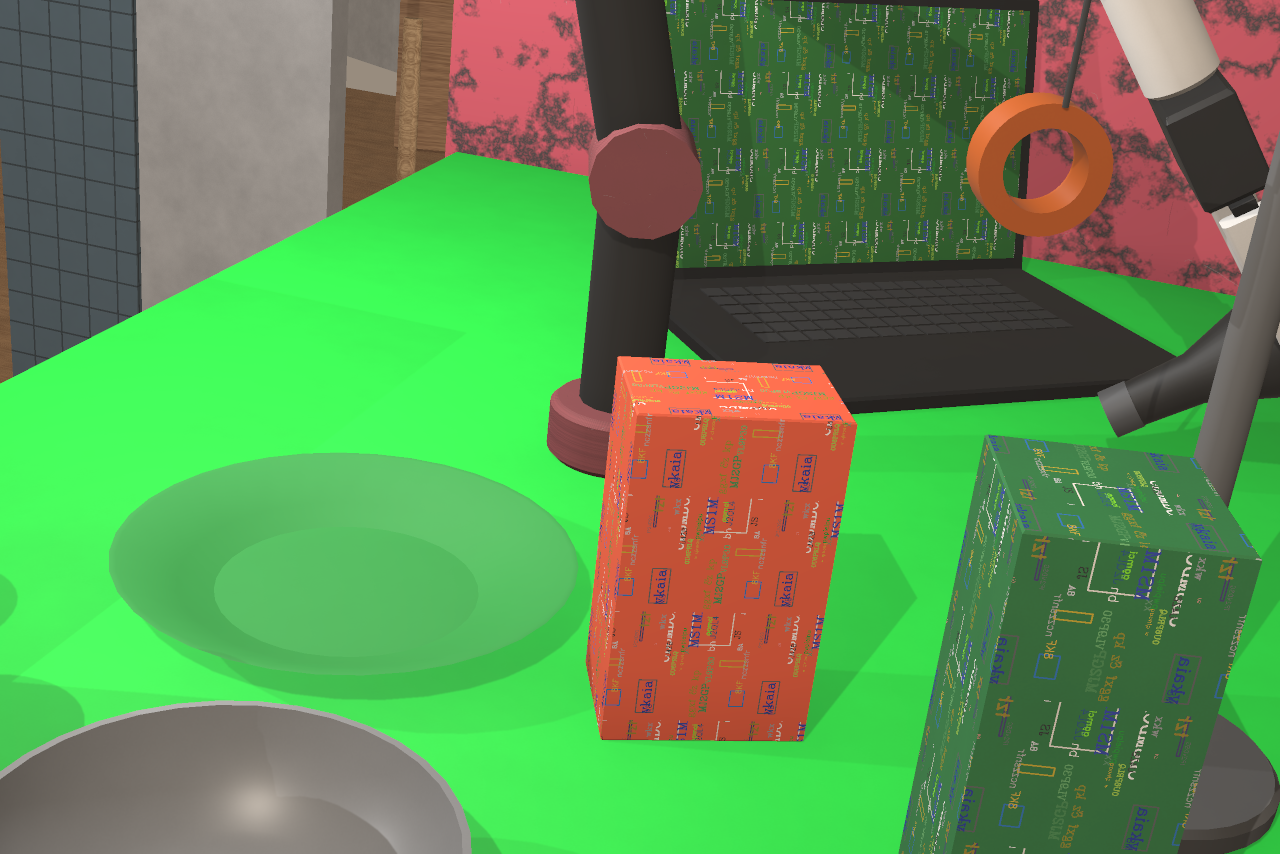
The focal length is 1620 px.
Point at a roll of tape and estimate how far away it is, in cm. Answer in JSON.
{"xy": [1071, 193], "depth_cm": 60.9}
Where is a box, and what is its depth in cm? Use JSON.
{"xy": [715, 548], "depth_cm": 66.1}
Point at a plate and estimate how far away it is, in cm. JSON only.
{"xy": [343, 563], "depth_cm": 80.1}
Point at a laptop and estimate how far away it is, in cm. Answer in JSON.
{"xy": [871, 206], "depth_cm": 129.3}
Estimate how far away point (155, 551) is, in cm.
76.8
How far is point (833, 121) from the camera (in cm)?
126.5
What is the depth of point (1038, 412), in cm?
109.6
